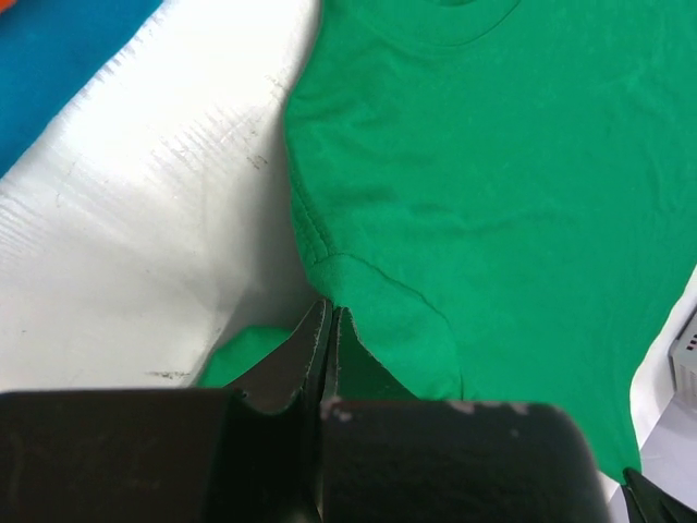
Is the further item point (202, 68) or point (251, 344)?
point (251, 344)

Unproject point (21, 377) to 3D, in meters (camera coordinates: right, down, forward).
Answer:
(-0.122, 0.042, 0.159)

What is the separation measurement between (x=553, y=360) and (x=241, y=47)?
1.229ft

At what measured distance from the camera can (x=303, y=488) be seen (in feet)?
0.21

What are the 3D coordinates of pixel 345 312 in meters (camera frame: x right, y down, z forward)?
(0.000, 0.014, 0.134)

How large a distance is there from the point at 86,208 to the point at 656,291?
1.876ft

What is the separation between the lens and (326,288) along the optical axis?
0.22 meters

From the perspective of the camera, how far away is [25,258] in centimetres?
14.9

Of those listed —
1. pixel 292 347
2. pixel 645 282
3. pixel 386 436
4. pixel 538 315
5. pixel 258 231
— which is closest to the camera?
pixel 386 436

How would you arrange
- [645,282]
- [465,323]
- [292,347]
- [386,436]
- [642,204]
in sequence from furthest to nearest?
1. [645,282]
2. [642,204]
3. [465,323]
4. [292,347]
5. [386,436]

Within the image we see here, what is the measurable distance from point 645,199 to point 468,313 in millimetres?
246

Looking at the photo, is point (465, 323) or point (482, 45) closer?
point (482, 45)

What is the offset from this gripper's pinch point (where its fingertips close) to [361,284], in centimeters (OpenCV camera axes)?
(1.3, -0.7, 8.4)

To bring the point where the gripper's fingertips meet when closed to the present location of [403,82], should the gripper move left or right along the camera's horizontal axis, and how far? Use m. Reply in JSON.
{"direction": "right", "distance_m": 0.034}

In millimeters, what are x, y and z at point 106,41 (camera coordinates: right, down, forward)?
(-79, -74, 139)

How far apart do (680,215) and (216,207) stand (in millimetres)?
509

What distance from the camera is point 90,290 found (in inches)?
6.48

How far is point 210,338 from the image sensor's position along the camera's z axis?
0.20 meters

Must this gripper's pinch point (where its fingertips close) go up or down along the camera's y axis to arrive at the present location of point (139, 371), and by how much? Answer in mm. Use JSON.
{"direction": "down", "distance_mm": 28}

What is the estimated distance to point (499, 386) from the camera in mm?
353

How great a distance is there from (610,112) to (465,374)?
0.23m

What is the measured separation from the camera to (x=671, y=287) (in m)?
0.52

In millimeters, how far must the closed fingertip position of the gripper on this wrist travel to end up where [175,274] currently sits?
76

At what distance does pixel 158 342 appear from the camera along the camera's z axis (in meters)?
0.19

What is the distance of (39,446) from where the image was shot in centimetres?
3.1

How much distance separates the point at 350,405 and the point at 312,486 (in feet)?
0.14
